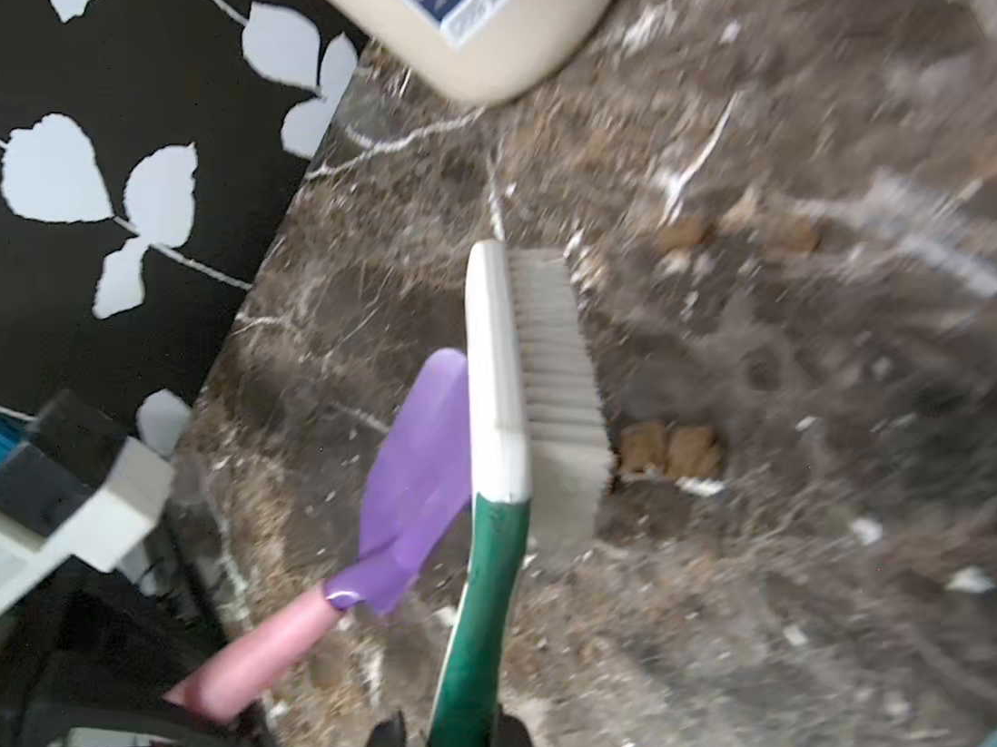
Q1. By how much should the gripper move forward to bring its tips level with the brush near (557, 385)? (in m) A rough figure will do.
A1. About 0.06 metres

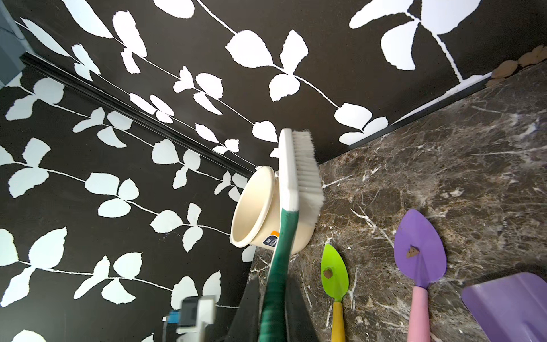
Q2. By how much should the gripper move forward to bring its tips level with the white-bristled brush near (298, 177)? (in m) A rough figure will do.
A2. About 0.05 metres

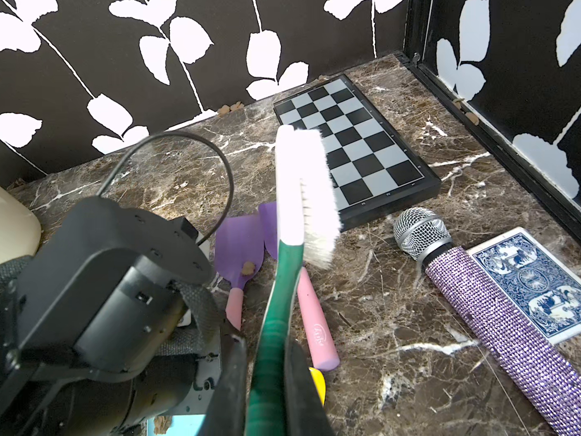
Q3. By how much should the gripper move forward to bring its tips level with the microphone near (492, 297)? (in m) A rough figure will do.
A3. About 0.12 metres

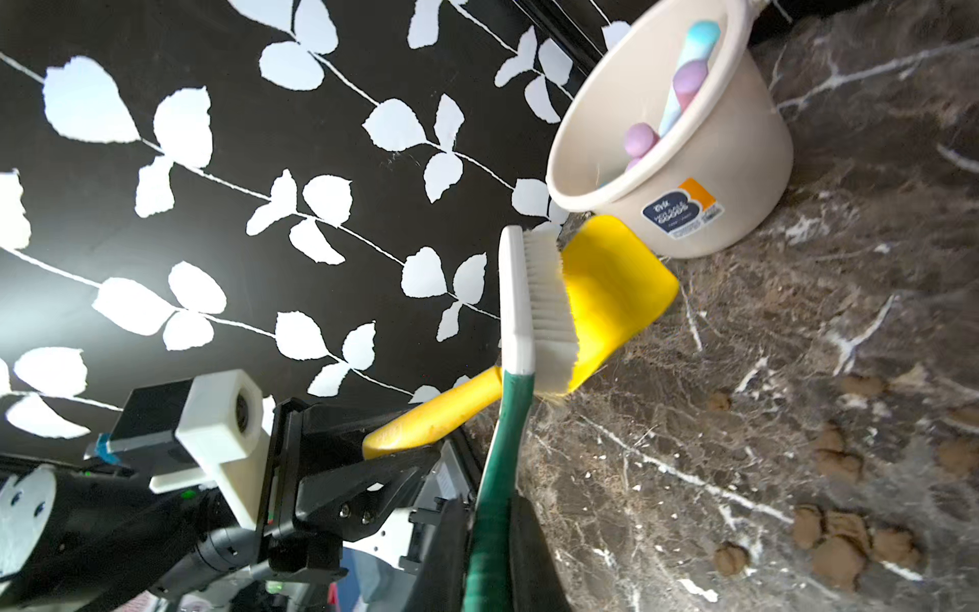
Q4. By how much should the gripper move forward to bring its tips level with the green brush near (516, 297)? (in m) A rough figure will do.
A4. About 0.07 metres

